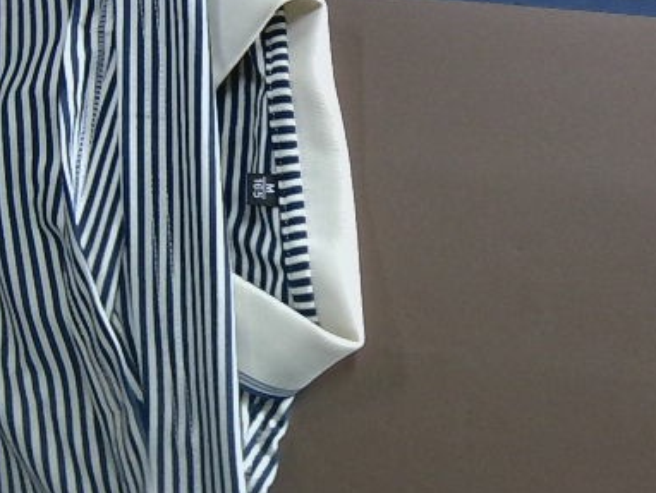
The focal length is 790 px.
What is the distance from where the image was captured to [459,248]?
0.338 m

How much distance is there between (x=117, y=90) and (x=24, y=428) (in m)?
0.143

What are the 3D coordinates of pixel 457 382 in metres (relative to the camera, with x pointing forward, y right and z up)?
(0.333, 0.055, -0.057)

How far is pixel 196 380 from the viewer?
31.0 centimetres

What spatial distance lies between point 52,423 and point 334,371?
0.116 m

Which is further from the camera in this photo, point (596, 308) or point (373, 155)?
point (373, 155)

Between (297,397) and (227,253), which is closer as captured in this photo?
(227,253)

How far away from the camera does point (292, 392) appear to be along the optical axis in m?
0.338

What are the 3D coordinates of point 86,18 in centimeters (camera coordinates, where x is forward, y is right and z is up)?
(34.1, -10.2, 9.7)

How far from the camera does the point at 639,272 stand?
32.4cm

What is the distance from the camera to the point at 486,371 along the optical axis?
332 millimetres

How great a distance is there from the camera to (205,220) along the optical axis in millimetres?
319

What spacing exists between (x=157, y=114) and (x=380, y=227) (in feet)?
0.343

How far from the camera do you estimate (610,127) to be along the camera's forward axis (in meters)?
0.331

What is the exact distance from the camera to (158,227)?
1.056 ft

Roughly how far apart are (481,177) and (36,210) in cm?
18.5

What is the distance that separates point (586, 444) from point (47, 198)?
242 mm

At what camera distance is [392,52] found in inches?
13.76

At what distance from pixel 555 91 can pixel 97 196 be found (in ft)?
0.646

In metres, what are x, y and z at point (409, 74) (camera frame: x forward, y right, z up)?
(0.347, 0.036, 0.076)

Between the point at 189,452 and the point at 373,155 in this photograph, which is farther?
the point at 373,155
